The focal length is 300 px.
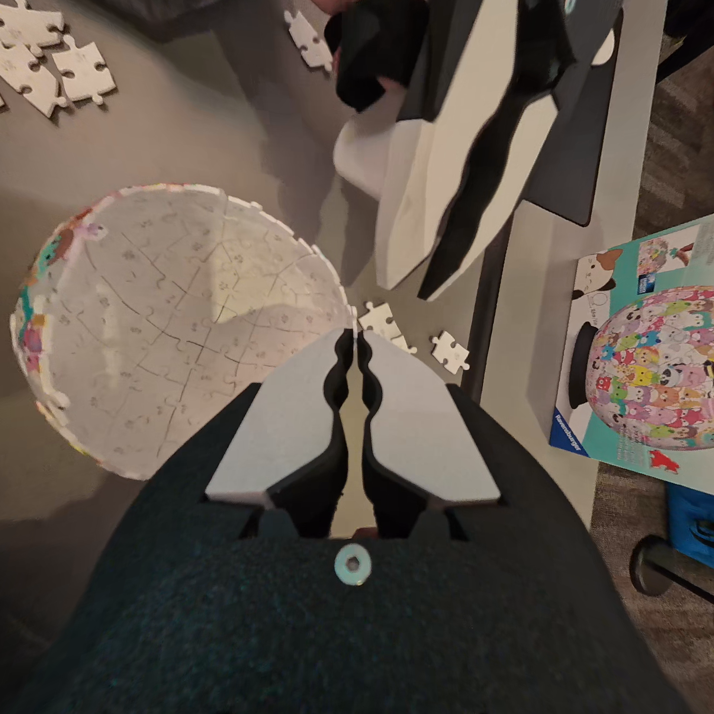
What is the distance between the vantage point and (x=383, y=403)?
8.7 cm

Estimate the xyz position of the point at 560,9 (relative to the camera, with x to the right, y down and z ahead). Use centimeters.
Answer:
(6.6, -11.2, 9.7)

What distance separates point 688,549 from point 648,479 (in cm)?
27.2

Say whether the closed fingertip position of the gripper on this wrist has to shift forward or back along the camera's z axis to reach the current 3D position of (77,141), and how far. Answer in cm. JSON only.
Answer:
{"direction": "forward", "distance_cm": 4.3}

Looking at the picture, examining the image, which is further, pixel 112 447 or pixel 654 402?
pixel 654 402

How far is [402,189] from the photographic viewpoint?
101 millimetres

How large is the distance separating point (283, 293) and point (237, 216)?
0.133ft

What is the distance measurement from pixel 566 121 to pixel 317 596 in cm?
19.4

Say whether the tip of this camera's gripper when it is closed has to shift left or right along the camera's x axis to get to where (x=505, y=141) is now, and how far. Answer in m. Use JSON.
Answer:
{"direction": "right", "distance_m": 0.059}

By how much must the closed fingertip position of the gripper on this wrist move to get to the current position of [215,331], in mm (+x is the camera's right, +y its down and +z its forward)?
(-76, -3, 19)

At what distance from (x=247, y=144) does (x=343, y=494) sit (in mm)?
269

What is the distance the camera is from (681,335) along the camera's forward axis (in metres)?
0.21

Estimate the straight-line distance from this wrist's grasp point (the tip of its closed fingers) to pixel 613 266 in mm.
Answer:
274

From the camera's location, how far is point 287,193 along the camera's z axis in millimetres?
223

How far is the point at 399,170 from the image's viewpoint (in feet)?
0.33

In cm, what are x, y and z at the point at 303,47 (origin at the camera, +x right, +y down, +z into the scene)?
(-4.1, -23.4, 22.6)

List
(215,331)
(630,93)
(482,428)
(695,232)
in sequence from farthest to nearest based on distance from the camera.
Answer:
1. (630,93)
2. (695,232)
3. (215,331)
4. (482,428)

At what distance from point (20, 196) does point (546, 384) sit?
0.42 metres

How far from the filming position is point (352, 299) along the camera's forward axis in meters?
0.24

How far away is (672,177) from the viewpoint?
1381 mm

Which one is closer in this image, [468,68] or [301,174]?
[468,68]

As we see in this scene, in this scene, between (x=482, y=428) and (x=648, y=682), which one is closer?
(x=648, y=682)

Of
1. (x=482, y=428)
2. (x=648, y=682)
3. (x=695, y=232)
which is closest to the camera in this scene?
(x=648, y=682)

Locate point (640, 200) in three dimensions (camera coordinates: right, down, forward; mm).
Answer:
(1249, -689, 1320)

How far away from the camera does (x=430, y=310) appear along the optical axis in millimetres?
257

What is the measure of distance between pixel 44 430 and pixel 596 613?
261mm

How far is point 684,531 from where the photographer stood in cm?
122.7
